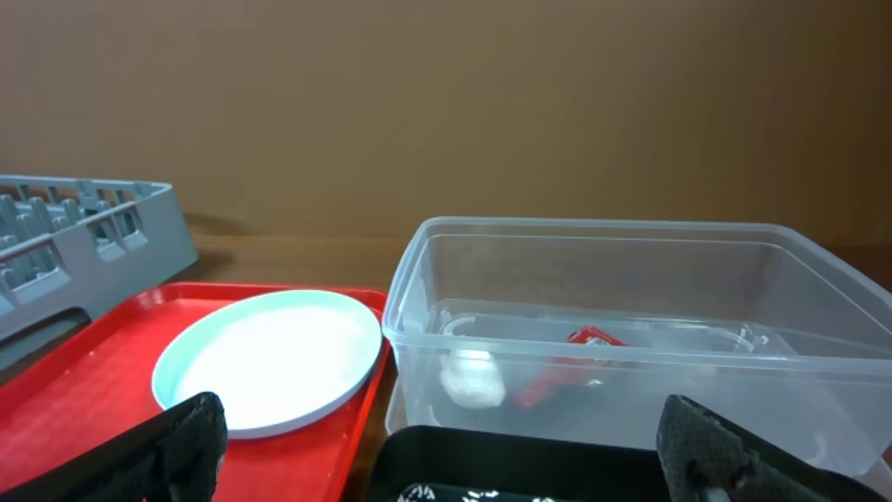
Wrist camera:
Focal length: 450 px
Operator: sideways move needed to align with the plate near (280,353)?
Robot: left 0.145 m
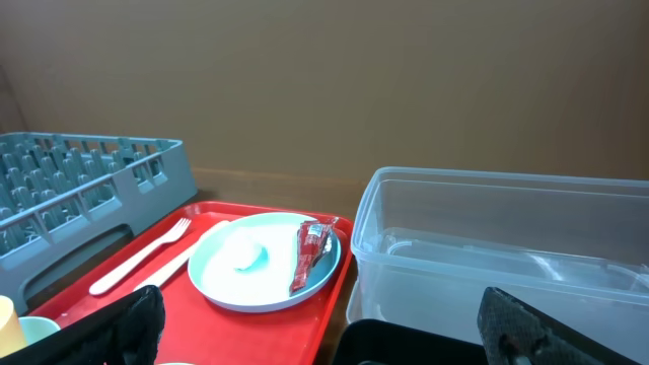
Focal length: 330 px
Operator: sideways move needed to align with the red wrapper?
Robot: left 0.011 m
